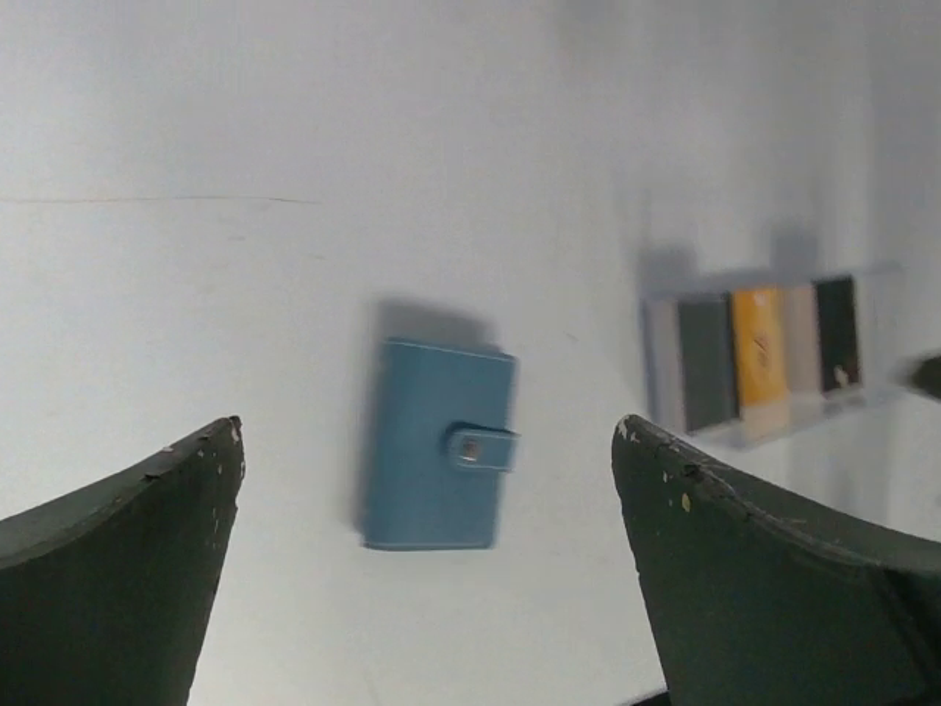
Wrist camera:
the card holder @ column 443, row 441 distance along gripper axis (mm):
92
